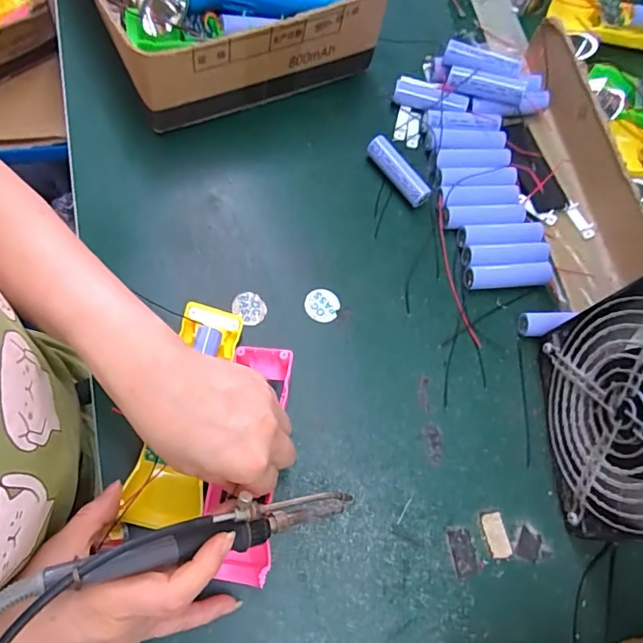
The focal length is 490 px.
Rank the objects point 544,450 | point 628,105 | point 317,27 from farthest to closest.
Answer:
point 628,105 → point 317,27 → point 544,450

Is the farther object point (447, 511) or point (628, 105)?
point (628, 105)

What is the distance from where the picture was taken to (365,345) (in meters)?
0.384

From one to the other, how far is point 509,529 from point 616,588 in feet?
0.264

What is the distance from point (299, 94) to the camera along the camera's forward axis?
468 mm

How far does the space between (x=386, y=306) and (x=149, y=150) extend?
9.37 inches

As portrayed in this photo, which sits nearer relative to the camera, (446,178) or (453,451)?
(453,451)

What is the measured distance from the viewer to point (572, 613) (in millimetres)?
331

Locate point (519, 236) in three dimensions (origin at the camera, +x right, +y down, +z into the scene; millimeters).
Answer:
(157, -65, 429)

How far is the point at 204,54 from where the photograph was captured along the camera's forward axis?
379 mm

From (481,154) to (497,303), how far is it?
0.131 meters

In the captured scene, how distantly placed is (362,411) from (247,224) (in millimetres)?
177

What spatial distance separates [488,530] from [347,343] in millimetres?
165

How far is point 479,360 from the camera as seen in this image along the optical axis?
0.394 m

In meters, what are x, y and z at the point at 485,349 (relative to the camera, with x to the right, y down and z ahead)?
(0.124, 0.024, 0.398)

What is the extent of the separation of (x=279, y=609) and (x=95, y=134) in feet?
1.319

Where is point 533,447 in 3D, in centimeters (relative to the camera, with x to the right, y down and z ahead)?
(15.3, 9.5, 37.3)

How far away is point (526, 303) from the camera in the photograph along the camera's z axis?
427 millimetres

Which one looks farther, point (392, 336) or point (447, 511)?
point (392, 336)

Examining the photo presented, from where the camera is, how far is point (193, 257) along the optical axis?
0.387 meters

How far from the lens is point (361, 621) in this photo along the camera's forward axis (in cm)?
30.6

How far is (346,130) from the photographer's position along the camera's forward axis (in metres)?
0.465

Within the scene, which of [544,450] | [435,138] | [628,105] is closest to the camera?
[544,450]
